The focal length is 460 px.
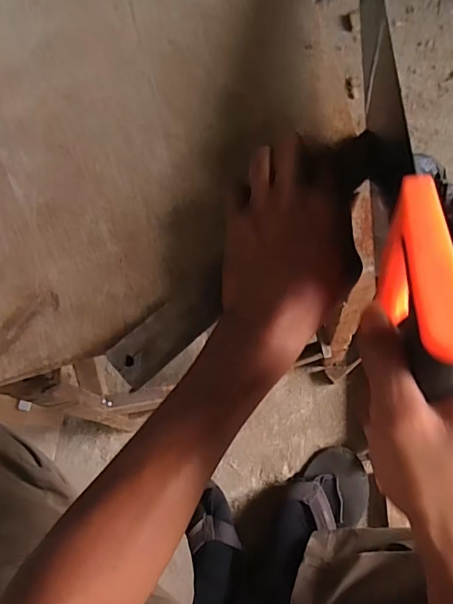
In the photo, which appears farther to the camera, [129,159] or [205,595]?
[205,595]

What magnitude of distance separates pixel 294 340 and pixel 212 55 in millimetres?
258

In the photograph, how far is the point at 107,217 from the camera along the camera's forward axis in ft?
1.25

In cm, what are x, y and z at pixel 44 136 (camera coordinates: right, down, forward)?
(-14.3, -12.2, 41.3)

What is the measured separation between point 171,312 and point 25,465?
0.743 feet

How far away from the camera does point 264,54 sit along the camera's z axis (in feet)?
1.35

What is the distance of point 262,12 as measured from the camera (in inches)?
16.74

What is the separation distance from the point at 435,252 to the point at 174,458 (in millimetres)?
174

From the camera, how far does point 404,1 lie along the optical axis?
0.96 m

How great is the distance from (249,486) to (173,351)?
1.508 feet

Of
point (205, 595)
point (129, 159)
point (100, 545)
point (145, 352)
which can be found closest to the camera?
point (100, 545)

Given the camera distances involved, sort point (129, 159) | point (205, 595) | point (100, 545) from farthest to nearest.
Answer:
point (205, 595), point (129, 159), point (100, 545)

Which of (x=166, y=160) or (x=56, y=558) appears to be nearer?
(x=56, y=558)

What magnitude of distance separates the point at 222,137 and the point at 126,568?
0.32m

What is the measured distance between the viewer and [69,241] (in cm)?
37.7

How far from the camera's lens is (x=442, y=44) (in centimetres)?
92.7

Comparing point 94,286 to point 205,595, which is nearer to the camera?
point 94,286

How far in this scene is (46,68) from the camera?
1.435 feet

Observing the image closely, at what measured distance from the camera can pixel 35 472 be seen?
16.48 inches

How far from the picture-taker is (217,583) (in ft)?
1.92

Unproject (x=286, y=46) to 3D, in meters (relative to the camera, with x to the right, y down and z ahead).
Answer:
(0.048, -0.189, 0.410)

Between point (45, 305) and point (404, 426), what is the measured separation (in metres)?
0.28

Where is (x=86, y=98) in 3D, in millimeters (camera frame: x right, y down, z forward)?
(-110, -153, 421)
